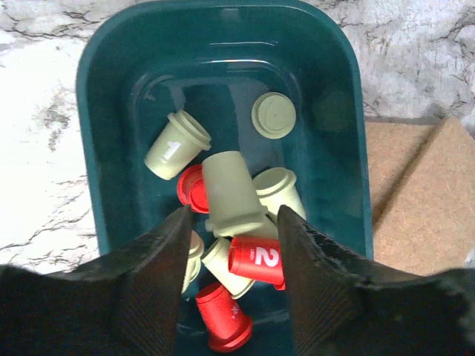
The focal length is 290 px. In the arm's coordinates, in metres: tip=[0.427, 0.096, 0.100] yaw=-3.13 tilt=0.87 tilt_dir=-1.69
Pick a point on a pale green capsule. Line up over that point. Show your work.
Pale green capsule: at (231, 194)
Going straight down, the gripper lands at: (228, 214)
Error right in the picture ≈ 0.002 m
Error up in the picture ≈ 0.011 m
Picture right, in the arm's axes = (cos(yaw), sin(yaw)) = (cos(-3.13), sin(-3.13)) = (-1.000, -0.012)
Picture up, in the arm's axes = (-sin(yaw), cos(yaw)) = (0.012, -1.000)
Move = error right × picture right + error up × picture up = 0.002 × (-1.000, -0.012) + 0.011 × (0.012, -1.000) = (-0.002, -0.011) m
New position = tip + move = (0.427, 0.096) + (-0.002, -0.011) = (0.425, 0.085) m
Distance to move = √((-0.002)² + (-0.011)²) = 0.011 m
Lined up before moving (within 0.02 m)? 0.011 < 0.02, so yes
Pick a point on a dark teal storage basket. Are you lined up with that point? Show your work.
Dark teal storage basket: at (112, 104)
Going straight down, the gripper lands at: (228, 214)
Error right in the picture ≈ -0.068 m
Error up in the picture ≈ 0.066 m
Picture right, in the arm's axes = (cos(yaw), sin(yaw)) = (cos(-3.13), sin(-3.13)) = (-1.000, -0.012)
Picture up, in the arm's axes = (-sin(yaw), cos(yaw)) = (0.012, -1.000)
Move = error right × picture right + error up × picture up = -0.068 × (-1.000, -0.012) + 0.066 × (0.012, -1.000) = (0.069, -0.065) m
New position = tip + move = (0.427, 0.096) + (0.069, -0.065) = (0.496, 0.031) m
Distance to move = √(0.069² + (-0.065)²) = 0.095 m
Lined up (within 0.02 m)? 0.095 ≥ 0.02, so no
